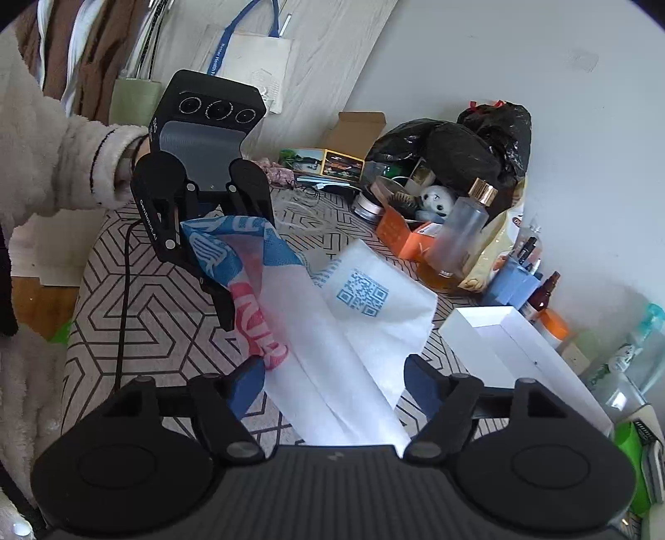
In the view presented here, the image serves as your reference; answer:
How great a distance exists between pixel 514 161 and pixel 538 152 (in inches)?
3.30

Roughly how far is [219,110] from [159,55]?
74.9 cm

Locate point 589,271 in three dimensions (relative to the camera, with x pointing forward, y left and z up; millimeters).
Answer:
(425, -464, 30)

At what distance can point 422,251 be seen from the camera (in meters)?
0.526

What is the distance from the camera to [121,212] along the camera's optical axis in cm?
31.3

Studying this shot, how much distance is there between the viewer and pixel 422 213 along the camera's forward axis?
0.498 metres

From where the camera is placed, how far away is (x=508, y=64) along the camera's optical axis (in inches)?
20.23

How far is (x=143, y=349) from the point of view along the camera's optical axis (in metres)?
0.196

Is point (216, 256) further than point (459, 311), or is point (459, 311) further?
point (459, 311)

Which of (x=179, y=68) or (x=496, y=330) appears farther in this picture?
(x=179, y=68)

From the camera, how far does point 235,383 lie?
0.319ft

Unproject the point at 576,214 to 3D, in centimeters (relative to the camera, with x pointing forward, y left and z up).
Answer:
(44.2, -45.3, 13.9)

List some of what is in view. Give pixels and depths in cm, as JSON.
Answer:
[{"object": "patterned table", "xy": [158, 328], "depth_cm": 21.9}]

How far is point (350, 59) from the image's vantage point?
2.916ft

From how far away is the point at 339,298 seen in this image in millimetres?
294

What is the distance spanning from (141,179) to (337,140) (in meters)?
0.603

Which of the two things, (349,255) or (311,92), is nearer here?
(349,255)

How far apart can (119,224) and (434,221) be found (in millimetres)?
464
